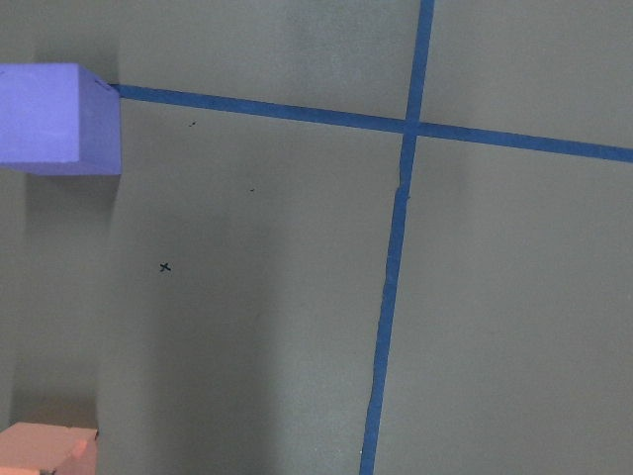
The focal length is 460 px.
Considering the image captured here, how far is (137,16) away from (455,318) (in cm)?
32.1

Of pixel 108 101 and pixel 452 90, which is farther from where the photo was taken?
pixel 452 90

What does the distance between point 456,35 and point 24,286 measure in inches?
14.43

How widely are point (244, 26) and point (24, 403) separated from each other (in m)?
0.320

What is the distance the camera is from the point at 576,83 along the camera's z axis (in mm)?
337

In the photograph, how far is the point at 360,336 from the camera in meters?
0.337

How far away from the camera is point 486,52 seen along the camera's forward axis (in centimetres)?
33.6

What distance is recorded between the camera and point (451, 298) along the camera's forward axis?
0.338 metres

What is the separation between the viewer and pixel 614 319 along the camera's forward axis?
1.113 ft

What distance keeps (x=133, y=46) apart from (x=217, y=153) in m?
0.100

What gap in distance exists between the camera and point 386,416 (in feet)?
1.109

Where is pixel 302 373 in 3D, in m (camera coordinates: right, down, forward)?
(-0.012, 0.101, 0.337)

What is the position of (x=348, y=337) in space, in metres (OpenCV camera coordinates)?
(0.023, 0.075, 0.337)

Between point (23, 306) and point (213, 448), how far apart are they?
0.571ft

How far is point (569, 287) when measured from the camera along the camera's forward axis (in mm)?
339

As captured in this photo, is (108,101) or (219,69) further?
(219,69)

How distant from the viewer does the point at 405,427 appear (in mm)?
338

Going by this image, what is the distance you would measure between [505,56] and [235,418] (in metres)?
0.332

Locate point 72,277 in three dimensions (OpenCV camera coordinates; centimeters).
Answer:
(-17.9, 3.0, 33.4)

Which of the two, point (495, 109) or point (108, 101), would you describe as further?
point (495, 109)

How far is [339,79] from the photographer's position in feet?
1.099
